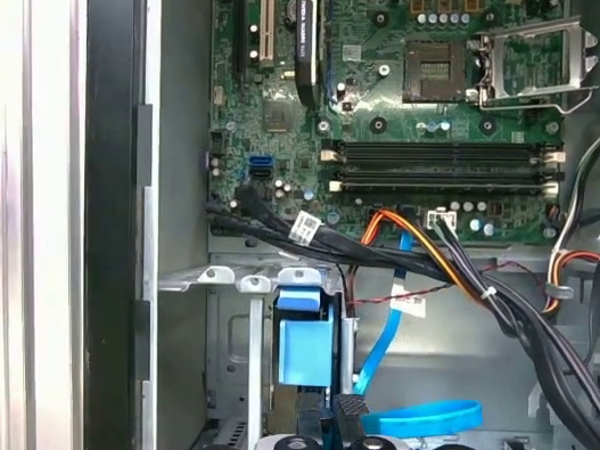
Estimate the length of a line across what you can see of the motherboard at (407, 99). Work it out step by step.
True span ≈ 22.9 cm
Edge pixels: (211, 92), (548, 104)
Apparent span = √((548 - 211)² + (104 - 92)²) = 337 px
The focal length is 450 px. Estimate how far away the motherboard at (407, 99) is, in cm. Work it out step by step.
Distance from the camera = focal length × true span / apparent span = 450 × 22.9 / 337 = 30.6 cm
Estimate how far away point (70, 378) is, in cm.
35.7
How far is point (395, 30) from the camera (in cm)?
31.4
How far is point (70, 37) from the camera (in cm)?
35.5
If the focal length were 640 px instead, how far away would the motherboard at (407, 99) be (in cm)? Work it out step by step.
Distance from the camera = focal length × true span / apparent span = 640 × 22.9 / 337 = 43.5 cm
